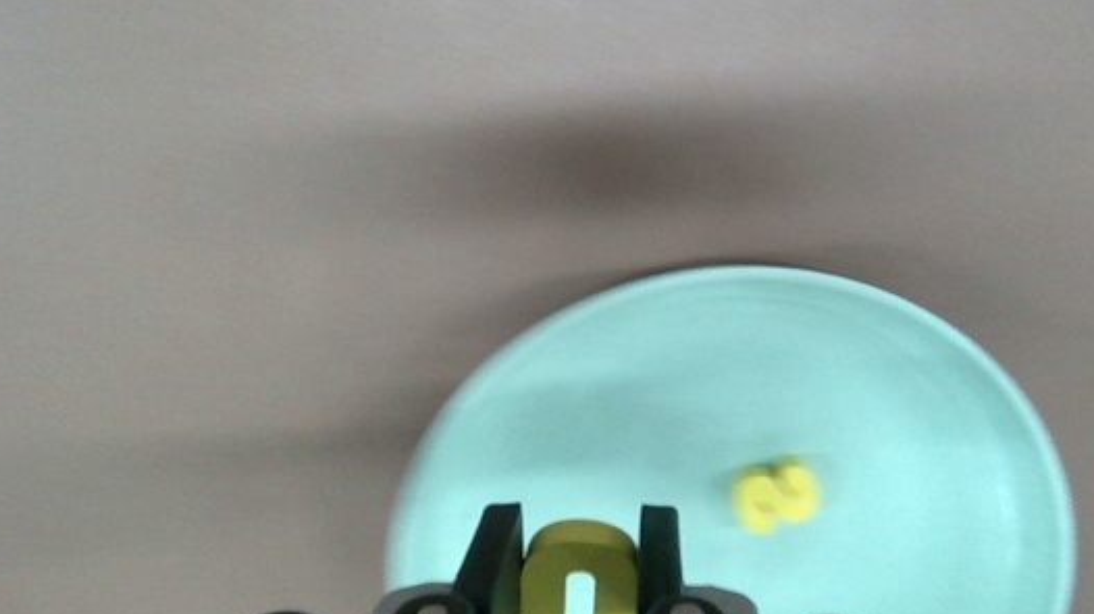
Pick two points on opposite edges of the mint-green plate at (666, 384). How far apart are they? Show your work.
Actual size ~ 18.2 cm
Edges: (455, 396), (1074, 533)
Size in pixels = sqrt((1074 - 455)**2 + (533 - 396)**2) = 634 px
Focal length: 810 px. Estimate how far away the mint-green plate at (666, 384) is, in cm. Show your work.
Distance = focal length * actual size / size in pixels = 810 * 18.2 / 634 = 23.3 cm
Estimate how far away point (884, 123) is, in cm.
22.7
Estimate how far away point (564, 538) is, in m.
0.15
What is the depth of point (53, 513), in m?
0.26
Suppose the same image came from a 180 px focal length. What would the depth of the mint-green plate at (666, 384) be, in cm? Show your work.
Distance = focal length * actual size / size in pixels = 180 * 18.2 / 634 = 5.2 cm
